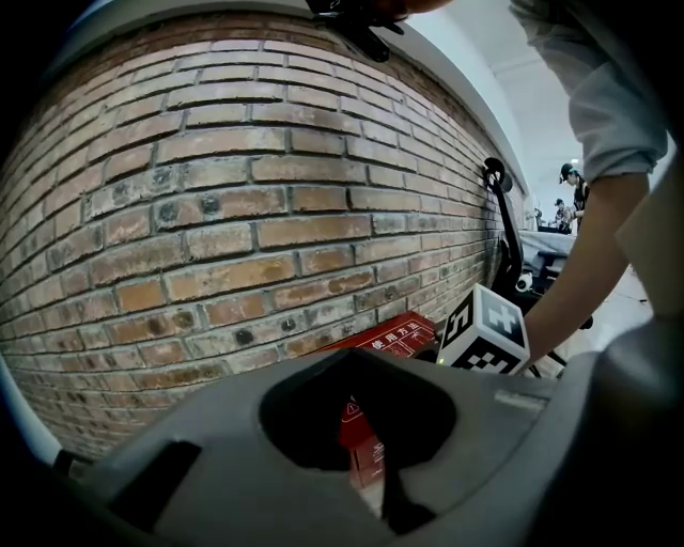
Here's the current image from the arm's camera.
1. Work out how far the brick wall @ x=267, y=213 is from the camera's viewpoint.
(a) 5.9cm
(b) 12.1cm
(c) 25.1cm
c
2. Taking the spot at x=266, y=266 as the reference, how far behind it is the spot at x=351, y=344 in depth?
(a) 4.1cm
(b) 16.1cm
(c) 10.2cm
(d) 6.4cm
d
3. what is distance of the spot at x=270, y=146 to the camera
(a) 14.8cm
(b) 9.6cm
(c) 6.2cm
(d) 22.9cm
d
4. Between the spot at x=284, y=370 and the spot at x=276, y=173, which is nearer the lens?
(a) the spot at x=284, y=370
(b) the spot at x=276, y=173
a
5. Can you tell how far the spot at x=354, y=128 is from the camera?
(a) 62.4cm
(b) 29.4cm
b
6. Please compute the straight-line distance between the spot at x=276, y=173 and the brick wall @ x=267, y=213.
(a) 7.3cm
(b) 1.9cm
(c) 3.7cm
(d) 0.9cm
a
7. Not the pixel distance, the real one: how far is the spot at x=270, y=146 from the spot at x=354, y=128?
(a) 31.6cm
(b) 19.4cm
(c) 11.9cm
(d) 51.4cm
b
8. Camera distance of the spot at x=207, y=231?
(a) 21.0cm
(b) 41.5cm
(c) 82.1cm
a
